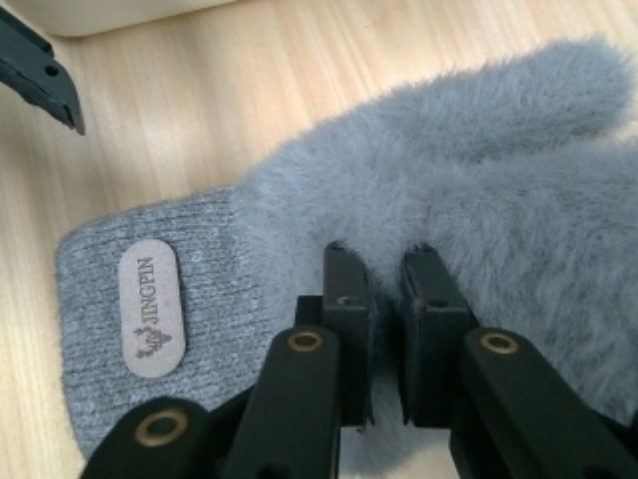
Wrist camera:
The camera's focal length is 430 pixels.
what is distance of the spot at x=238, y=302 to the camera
~17.4 cm
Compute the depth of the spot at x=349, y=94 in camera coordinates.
~22.1 cm
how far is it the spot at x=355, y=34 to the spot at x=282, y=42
~3.9 cm
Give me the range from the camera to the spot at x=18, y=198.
~21.7 cm
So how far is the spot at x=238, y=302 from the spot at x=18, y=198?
~13.2 cm
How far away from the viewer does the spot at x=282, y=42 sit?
~22.8 cm
